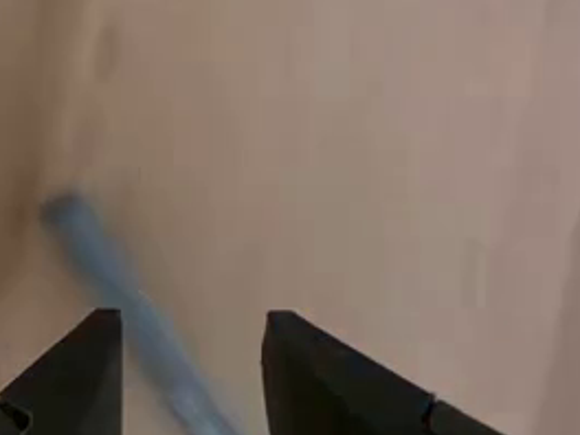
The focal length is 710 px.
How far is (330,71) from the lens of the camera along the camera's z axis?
0.135 metres

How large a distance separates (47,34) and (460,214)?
0.280ft

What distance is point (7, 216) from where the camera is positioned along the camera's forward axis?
11.5 cm

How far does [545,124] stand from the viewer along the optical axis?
153 mm

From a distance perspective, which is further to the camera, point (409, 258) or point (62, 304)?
point (409, 258)

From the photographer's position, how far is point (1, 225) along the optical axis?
11.5cm

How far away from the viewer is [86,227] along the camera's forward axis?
0.380ft

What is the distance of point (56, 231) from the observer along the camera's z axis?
4.60 inches

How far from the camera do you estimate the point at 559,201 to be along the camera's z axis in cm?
15.7

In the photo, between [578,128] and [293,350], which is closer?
[293,350]

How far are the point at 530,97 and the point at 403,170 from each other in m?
0.030

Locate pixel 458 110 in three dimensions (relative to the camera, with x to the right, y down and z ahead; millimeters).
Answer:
(31, -20, 145)

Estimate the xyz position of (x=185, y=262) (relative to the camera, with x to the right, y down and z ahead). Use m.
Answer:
(-0.019, 0.008, 0.128)

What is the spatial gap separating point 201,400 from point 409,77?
0.233 ft

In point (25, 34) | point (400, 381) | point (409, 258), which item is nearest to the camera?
point (400, 381)

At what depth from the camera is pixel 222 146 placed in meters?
0.128

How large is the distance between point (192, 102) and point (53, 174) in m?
0.028

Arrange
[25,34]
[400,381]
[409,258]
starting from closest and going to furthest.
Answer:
[400,381] < [25,34] < [409,258]

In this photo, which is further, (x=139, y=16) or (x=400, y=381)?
(x=139, y=16)

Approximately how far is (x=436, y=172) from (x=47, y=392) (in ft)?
0.308

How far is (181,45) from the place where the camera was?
0.123 metres

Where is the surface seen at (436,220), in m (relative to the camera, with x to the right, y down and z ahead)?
(0.027, 0.001, 0.146)
